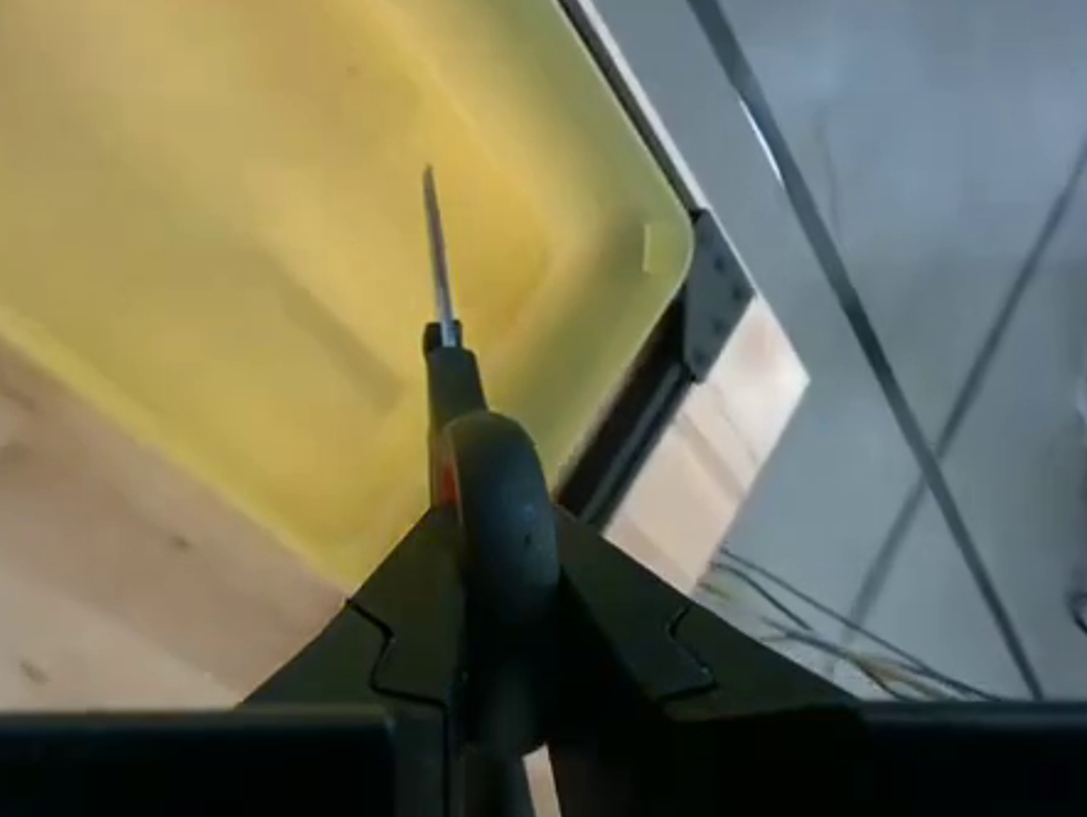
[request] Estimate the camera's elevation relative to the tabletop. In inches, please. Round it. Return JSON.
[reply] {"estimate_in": 11}
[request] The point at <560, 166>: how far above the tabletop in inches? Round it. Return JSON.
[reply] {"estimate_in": 1}
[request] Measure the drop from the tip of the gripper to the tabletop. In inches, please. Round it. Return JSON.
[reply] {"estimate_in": 8}
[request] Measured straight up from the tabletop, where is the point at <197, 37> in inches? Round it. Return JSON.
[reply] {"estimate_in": 0}
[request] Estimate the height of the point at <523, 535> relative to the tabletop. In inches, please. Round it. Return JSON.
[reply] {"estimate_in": 8}
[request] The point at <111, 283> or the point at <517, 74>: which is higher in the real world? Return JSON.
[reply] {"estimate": "point at <517, 74>"}
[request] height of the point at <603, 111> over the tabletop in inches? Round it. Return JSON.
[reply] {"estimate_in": 2}
